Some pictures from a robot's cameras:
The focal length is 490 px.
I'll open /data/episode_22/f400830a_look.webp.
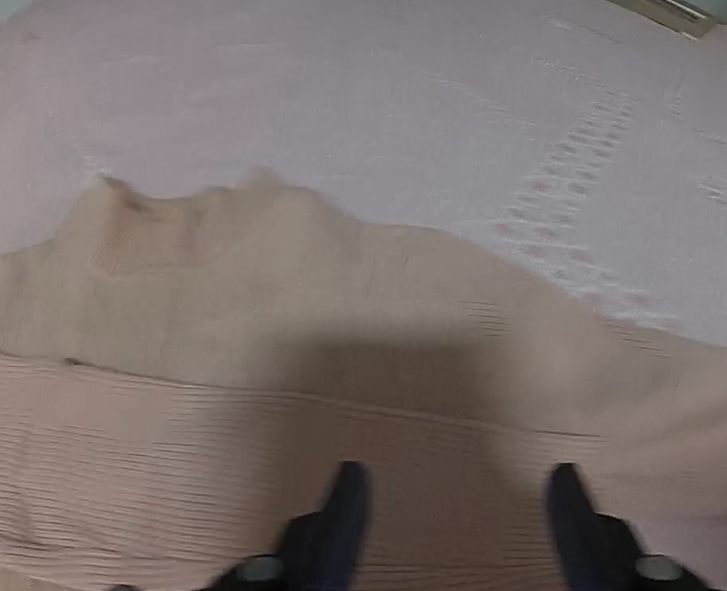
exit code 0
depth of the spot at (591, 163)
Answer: It's 0.380 m away.
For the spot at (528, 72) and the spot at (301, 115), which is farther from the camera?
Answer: The spot at (528, 72) is more distant.
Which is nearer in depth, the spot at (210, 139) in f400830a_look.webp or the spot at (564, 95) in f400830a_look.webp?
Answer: The spot at (210, 139) in f400830a_look.webp sits closer.
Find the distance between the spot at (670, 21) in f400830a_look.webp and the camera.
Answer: Roughly 0.868 m from the viewpoint.
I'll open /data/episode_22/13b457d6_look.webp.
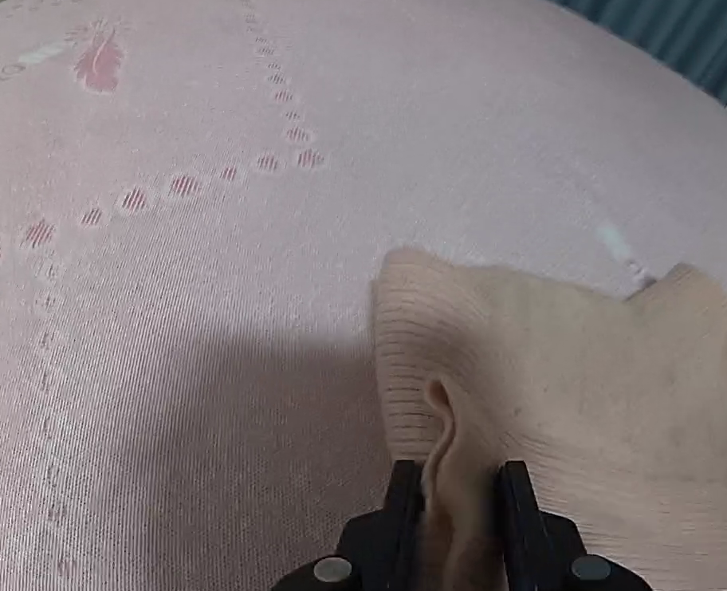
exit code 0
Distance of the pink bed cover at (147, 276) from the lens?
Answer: 0.178 m, roughly.
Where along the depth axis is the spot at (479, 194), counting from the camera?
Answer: About 0.274 m.
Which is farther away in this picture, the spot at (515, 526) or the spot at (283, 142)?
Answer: That would be the spot at (283, 142).
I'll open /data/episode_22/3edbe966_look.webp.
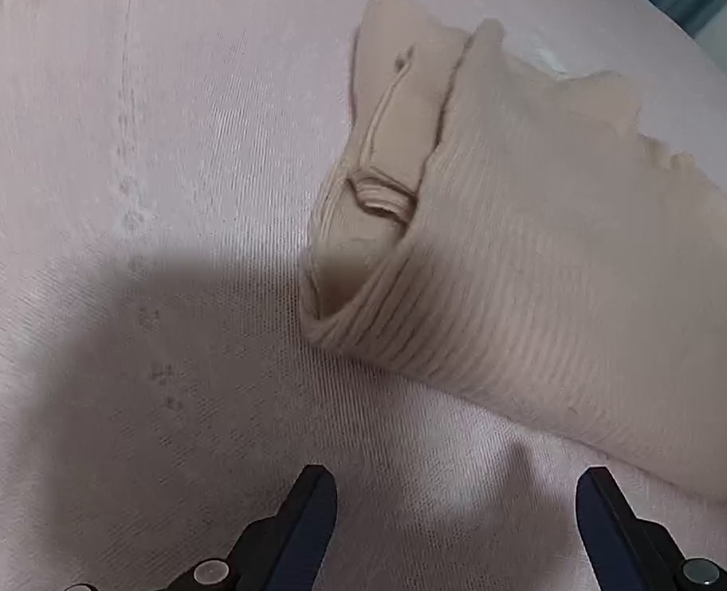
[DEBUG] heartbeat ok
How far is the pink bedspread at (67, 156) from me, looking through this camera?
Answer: About 0.146 m from the camera.
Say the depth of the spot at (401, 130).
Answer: 0.189 m from the camera.
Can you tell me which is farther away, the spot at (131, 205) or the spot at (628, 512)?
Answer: That would be the spot at (131, 205).
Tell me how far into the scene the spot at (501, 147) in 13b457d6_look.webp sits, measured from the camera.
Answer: I'd estimate 0.326 m.
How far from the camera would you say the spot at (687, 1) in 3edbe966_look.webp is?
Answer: 1.381 m, roughly.
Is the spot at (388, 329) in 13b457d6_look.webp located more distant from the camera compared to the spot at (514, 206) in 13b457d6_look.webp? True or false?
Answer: false
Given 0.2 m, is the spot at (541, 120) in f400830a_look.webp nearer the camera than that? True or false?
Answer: false
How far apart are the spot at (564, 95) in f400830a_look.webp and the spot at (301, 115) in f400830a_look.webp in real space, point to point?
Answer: approx 0.283 m
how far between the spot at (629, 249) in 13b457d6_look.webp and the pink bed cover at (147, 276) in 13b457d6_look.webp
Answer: 0.278 m
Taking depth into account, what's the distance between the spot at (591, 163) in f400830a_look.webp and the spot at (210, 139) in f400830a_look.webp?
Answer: Approximately 0.316 m.
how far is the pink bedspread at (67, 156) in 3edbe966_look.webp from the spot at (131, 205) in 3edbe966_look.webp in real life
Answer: Around 0.036 m.
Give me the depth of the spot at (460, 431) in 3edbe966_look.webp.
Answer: Maybe 0.145 m.
